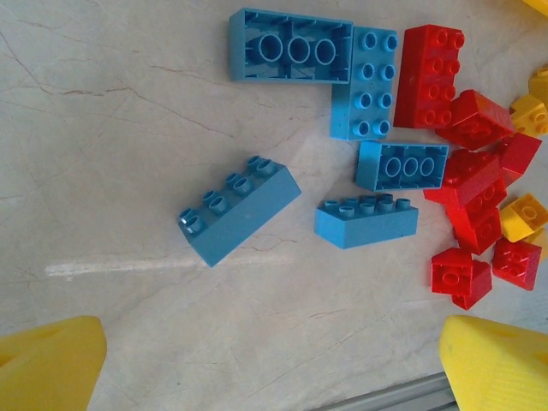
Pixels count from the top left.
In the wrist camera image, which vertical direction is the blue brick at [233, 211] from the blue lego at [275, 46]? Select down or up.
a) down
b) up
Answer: a
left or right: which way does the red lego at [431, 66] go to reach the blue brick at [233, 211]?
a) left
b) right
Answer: a
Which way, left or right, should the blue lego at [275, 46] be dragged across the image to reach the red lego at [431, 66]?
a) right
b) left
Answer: a
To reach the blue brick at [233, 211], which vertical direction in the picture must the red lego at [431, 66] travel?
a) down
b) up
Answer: a
